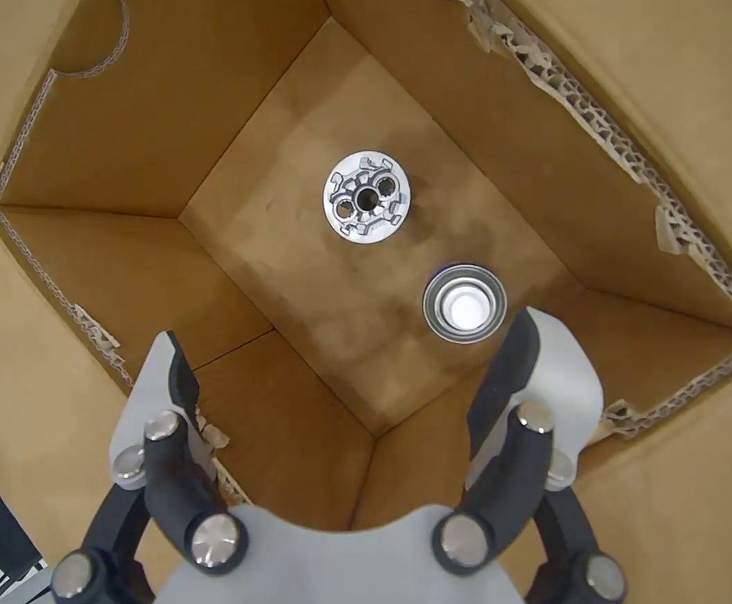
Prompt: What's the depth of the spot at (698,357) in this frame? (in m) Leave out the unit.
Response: 0.127

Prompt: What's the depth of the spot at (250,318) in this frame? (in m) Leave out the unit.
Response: 0.287

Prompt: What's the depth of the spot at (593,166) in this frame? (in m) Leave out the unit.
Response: 0.125

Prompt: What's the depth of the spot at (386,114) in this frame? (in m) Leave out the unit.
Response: 0.257

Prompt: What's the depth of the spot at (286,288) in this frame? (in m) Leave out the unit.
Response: 0.299

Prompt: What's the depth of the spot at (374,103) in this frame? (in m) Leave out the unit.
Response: 0.257

